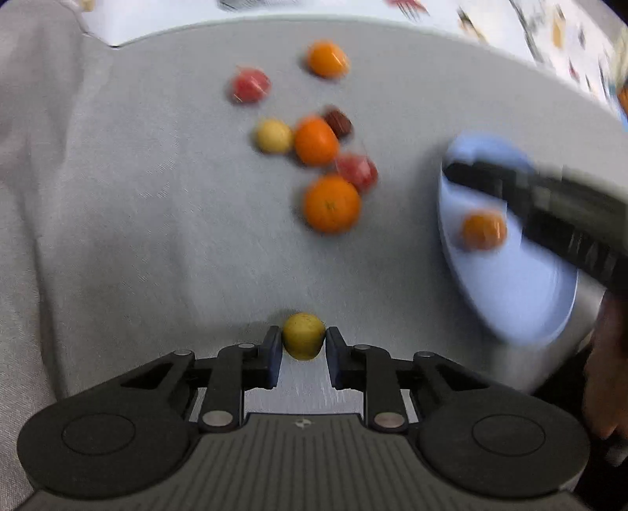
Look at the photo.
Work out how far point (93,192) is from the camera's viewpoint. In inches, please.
7.1 in
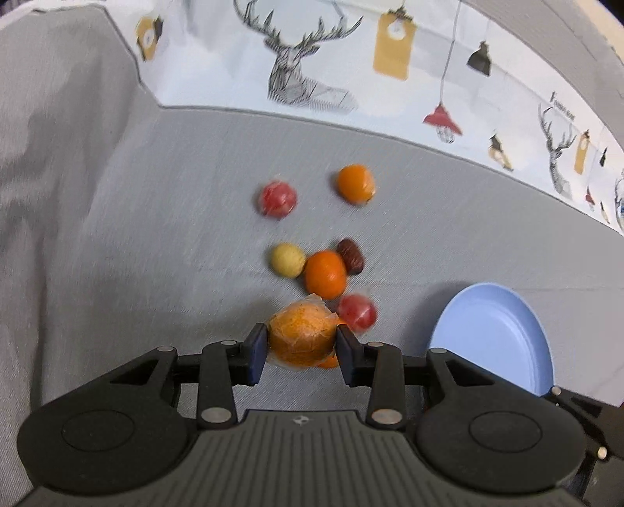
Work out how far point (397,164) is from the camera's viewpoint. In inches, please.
13.0 in
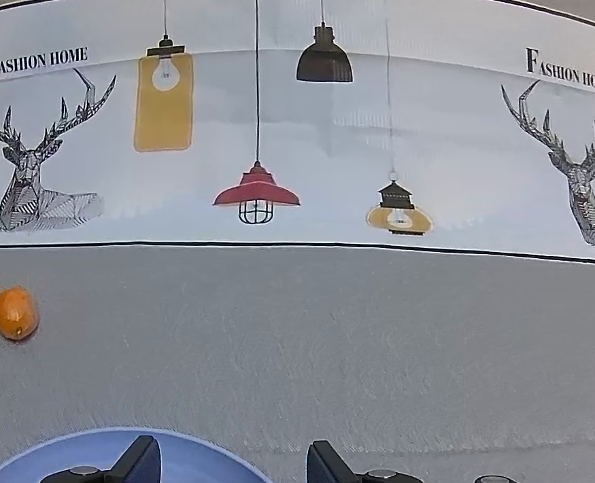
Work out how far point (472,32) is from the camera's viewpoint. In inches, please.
20.0 in
